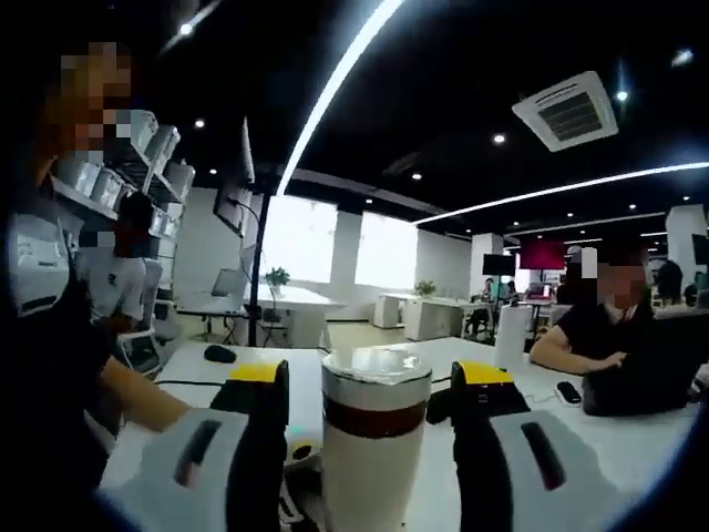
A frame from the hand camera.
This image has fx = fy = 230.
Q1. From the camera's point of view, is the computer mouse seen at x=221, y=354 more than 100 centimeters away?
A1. No

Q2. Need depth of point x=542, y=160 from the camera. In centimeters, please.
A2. 251.7

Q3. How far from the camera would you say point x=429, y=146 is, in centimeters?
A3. 302.5

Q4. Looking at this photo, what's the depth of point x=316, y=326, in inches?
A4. 107.1

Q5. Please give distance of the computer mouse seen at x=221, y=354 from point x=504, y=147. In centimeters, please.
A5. 359.3

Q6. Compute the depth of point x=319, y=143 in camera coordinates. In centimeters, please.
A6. 324.0

